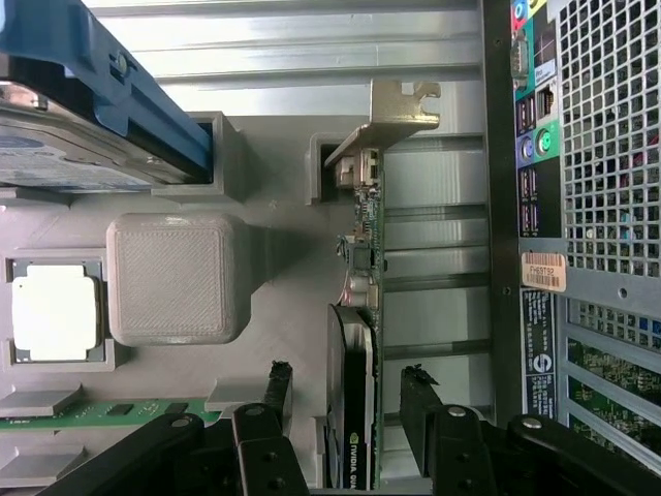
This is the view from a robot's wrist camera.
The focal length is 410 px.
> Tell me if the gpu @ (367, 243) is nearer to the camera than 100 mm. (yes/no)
No.
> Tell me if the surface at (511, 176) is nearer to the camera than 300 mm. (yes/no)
Yes.
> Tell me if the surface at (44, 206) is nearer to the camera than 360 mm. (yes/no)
Yes.
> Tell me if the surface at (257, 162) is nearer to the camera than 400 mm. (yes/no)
Yes.
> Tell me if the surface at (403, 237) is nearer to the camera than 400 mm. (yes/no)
Yes.
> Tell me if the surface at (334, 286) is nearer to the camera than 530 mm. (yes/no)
Yes.
